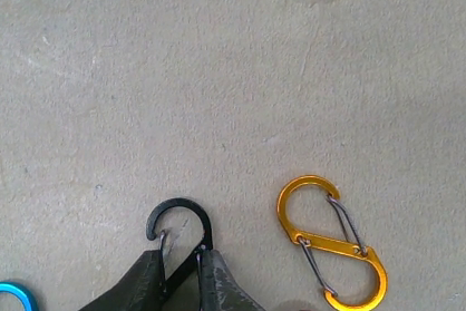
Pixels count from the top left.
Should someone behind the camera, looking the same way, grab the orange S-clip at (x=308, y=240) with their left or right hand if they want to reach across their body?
left

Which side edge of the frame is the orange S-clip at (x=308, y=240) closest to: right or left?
right

